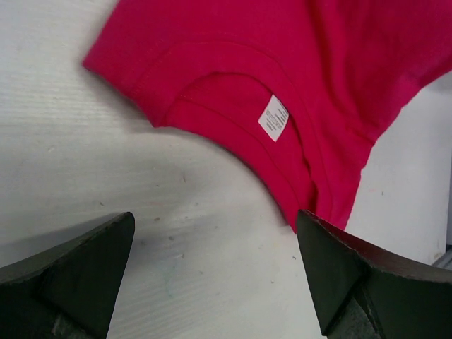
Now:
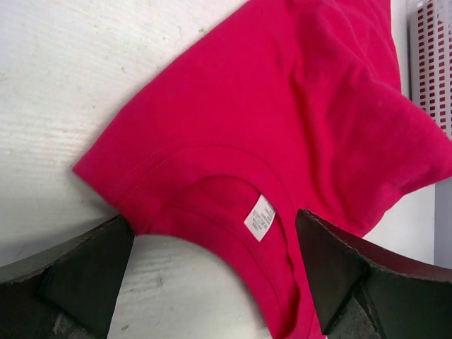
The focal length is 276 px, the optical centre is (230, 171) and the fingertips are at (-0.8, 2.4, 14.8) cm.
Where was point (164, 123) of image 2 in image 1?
[167, 14]
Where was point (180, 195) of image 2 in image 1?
[192, 90]
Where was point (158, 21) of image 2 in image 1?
out of view
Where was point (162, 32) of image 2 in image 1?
out of view
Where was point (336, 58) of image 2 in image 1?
out of view
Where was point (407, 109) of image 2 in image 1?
out of view
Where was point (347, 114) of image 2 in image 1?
[360, 1]
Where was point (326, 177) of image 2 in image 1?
[339, 77]
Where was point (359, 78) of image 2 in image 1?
out of view
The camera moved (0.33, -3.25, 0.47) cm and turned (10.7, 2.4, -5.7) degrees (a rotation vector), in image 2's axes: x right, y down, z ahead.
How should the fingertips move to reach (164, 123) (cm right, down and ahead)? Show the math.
Match in image 1: (167, 14)
Lens distortion: small
Without the rotation = (167, 14) rotated by (-10.7, -2.4, 5.7) degrees = (173, 70)
Shift in y = 70 - 123 = -53 px
Pixels from centre = 70 - 171 = -101 px
Depth = (focal length * move down - pixels from centre * move ahead) / shift = (276 * (-3.25) - (-101) * 0.47) / (-53) = (-897 - (-47.47)) / (-53) = -849.53 / (-53) = 16.0 cm
Right of the camera = (x - centre x) * depth / focal length = (164 - 230) * 16.0 / 276 = -3.8 cm
Down from the camera = (y - centre y) * depth / focal length = (123 - 171) * 16.0 / 276 = -2.8 cm
From the fingertips = (right, down, depth) - fingertips = (-3.8, -2.8, 16.0) - (-0.8, 2.4, 14.8) = (-3.0, -5.2, 1.2) cm
Between the fingers? no
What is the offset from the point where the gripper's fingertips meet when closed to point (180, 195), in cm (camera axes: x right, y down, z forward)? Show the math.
Match in image 1: (192, 90)
Lens distortion: small
Without the rotation = (192, 90) rotated by (-10.7, -2.4, 5.7) degrees = (187, 139)
Shift in y = 139 - 195 = -56 px
Pixels from centre = 139 - 171 = -32 px
Depth = (focal length * move down - pixels from centre * move ahead) / shift = (276 * (-3.25) - (-32) * 0.47) / (-56) = (-897 - (-15.04)) / (-56) = -881.96 / (-56) = 15.7 cm
Right of the camera = (x - centre x) * depth / focal length = (180 - 230) * 15.7 / 276 = -2.8 cm
Down from the camera = (y - centre y) * depth / focal length = (195 - 171) * 15.7 / 276 = 1.4 cm
From the fingertips = (right, down, depth) - fingertips = (-2.8, 1.4, 15.7) - (-0.8, 2.4, 14.8) = (-2.0, -1.0, 0.9) cm
Between the fingers? maybe
